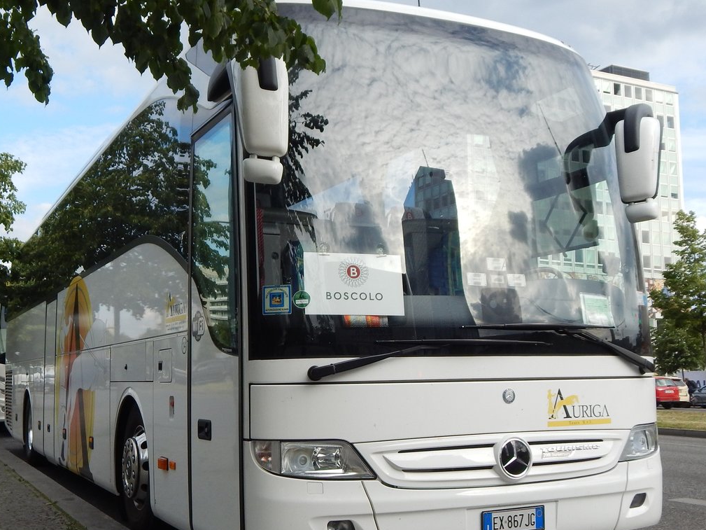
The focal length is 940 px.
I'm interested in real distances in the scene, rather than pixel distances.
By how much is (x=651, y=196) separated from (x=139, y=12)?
327 cm

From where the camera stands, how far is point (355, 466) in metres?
4.82

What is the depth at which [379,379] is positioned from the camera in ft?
16.1

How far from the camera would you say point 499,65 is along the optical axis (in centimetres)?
582

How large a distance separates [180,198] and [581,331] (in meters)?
2.78

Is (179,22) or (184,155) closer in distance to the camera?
(179,22)

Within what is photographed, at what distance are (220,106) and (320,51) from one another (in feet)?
2.43

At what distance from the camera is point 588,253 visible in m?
5.67

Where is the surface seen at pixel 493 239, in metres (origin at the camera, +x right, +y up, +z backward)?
(0.80, 0.14, -5.33)

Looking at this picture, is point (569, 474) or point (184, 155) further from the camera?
point (184, 155)

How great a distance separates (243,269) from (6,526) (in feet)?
13.0

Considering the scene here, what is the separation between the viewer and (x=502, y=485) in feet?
16.5

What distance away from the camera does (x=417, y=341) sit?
197 inches

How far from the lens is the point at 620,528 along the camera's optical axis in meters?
5.46

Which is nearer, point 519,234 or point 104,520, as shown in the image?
point 519,234

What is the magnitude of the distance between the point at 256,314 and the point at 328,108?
1260mm

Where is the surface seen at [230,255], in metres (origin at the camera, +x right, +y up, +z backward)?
(-0.68, 0.05, -5.23)

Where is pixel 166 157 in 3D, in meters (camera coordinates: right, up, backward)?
(-1.37, 0.79, -6.91)

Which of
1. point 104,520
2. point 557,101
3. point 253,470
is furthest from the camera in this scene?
point 104,520

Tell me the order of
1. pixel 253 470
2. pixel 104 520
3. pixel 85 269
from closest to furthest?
pixel 253 470 → pixel 104 520 → pixel 85 269

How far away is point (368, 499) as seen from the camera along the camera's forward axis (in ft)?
15.7

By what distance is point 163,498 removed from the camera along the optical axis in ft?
21.0

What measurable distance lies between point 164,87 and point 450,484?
4.09m
